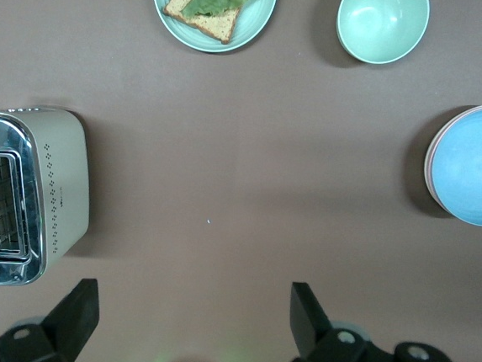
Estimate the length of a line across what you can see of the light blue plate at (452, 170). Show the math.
True size: about 16.7 cm
Edge pixels: (453, 119), (453, 215)
Apparent size = 215 - 119 = 96 px
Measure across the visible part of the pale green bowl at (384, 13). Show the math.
True size: about 13.4 cm
Edge pixels: (337, 17), (428, 17)
Apparent size = 428 - 337 = 91 px
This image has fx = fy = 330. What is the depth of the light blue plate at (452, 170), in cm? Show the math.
Depth = focal length * true size / apparent size = 330 * 16.7 / 96 = 57.4 cm
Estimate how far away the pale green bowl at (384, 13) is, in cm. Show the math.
Depth = focal length * true size / apparent size = 330 * 13.4 / 91 = 48.6 cm
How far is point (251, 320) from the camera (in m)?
0.671
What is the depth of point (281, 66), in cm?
55.5
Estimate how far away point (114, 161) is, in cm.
60.3
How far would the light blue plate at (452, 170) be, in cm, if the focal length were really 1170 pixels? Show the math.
Depth = focal length * true size / apparent size = 1170 * 16.7 / 96 = 203.5 cm
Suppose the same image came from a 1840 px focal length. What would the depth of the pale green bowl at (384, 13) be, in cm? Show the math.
Depth = focal length * true size / apparent size = 1840 * 13.4 / 91 = 270.9 cm
